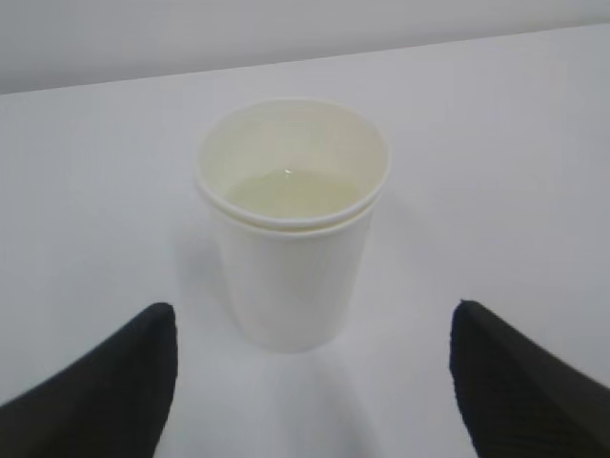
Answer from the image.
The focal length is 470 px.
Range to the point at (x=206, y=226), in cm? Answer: Around 29.3 cm
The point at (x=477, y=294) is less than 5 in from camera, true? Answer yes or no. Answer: No
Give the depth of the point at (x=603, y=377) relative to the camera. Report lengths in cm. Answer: Around 21.9 cm
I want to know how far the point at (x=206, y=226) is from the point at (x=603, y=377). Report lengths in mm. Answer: Around 224 mm
